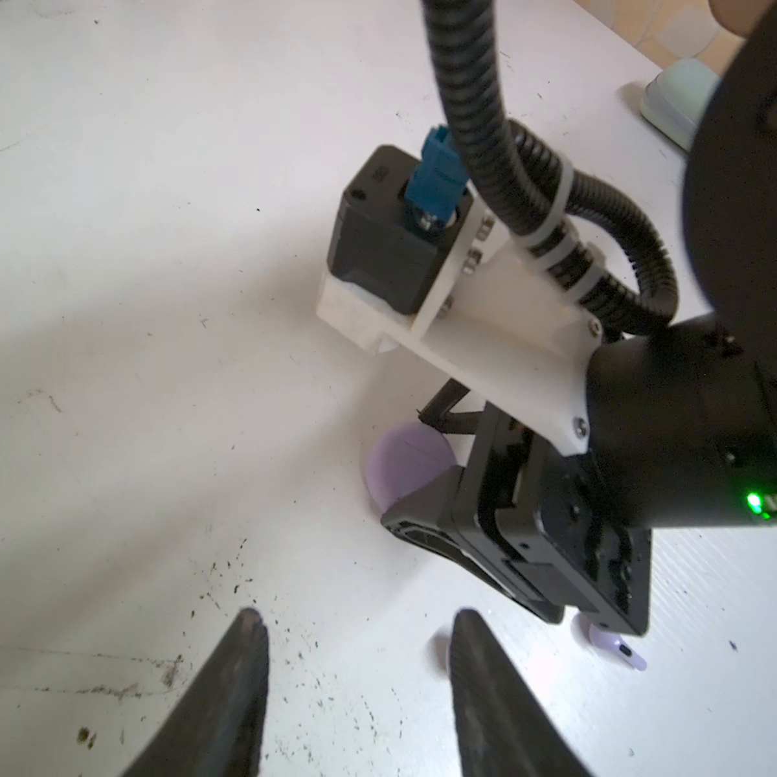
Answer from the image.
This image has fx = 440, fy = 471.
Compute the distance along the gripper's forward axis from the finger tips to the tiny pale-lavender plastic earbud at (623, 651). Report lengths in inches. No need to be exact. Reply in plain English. Only counting the approach direction, the tiny pale-lavender plastic earbud at (623, 651) is forward of the fingertip plane by 3 inches.
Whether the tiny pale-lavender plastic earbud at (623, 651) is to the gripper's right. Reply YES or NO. YES
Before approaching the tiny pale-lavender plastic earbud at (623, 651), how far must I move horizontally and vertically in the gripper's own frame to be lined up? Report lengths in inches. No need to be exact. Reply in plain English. In the gripper's own frame, pointing the fingers straight at the tiny pale-lavender plastic earbud at (623, 651) calls for a shift of 5 inches to the right and 5 inches down.
